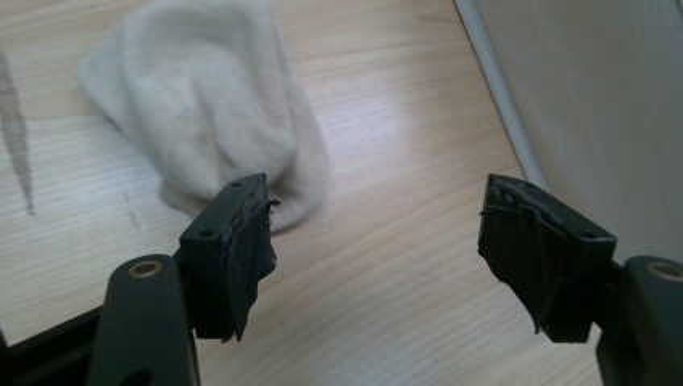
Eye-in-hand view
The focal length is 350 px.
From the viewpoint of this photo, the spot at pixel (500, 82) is 7.6 in away.
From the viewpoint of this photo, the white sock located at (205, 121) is 4.9 in away.
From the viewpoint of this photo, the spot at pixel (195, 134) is 4.8 in away.
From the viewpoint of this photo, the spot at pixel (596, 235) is 2.8 in away.
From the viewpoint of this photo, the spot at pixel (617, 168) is 5.9 in away.
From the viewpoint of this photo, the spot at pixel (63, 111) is 5.8 in away.
